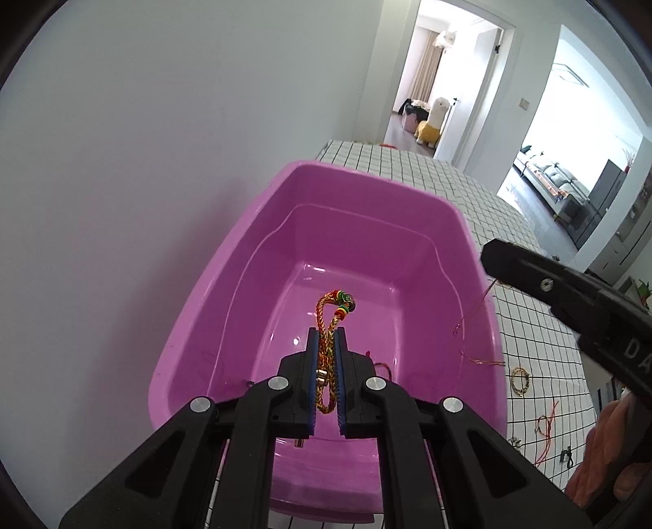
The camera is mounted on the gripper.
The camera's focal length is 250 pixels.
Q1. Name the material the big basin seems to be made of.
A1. Plastic

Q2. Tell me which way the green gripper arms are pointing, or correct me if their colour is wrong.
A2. The gripper arms are black, not green.

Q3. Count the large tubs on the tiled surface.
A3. One

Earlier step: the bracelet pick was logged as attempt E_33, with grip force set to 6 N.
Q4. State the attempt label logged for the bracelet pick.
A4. The bracelet pick was logged as attempt E_33.

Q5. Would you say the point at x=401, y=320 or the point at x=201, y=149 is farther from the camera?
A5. The point at x=401, y=320

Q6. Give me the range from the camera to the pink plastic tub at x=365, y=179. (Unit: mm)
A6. 318 mm

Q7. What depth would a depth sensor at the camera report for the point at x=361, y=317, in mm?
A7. 383 mm

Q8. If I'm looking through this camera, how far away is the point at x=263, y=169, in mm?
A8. 360 mm

